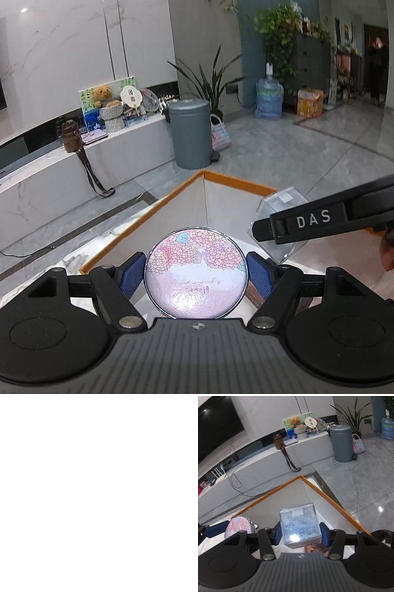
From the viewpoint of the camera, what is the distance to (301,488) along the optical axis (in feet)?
0.961

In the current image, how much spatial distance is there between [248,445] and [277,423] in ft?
1.509

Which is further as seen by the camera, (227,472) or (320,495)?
(227,472)

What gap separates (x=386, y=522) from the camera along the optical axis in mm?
535

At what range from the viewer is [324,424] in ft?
3.936

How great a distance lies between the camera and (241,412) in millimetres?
956

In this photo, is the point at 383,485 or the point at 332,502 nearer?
the point at 332,502

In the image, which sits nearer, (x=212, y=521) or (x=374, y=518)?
(x=374, y=518)

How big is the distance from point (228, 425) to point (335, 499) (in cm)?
134.6

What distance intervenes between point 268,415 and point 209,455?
0.951m

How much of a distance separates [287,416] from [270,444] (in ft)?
1.426

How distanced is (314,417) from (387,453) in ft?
3.419

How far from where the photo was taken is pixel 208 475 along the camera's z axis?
130.1 centimetres

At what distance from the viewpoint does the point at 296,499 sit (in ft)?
0.993

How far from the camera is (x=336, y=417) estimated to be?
3.971 feet

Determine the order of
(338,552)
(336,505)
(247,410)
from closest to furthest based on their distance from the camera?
(338,552)
(336,505)
(247,410)

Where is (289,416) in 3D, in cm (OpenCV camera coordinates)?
(-9.3, -93.3, 112.8)

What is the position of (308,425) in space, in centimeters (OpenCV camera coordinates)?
(13.3, -80.0, 115.1)

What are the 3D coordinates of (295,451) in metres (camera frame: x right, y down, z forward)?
(-0.014, -0.465, 1.187)

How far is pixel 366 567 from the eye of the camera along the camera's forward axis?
0.141 ft

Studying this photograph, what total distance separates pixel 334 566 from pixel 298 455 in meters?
1.265

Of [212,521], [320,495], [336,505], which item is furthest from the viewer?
[212,521]

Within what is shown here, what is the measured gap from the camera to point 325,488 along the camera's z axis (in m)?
0.948
